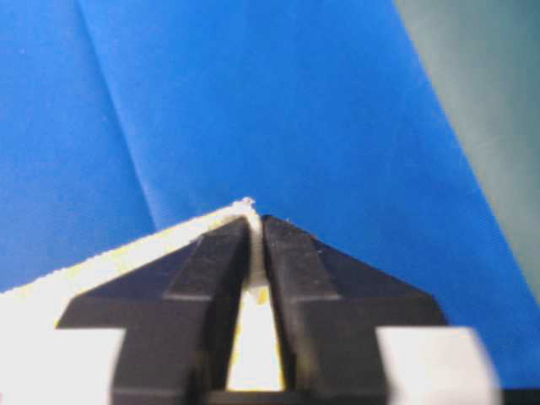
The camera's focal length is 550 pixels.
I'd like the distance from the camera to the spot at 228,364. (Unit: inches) 4.7in
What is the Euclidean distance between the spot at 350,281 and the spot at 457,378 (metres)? 0.027m
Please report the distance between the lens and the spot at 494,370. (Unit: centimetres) 25.2cm
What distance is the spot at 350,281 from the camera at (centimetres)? 9.6cm
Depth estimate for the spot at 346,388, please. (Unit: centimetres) 7.8cm
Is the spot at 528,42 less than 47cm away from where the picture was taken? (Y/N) Y
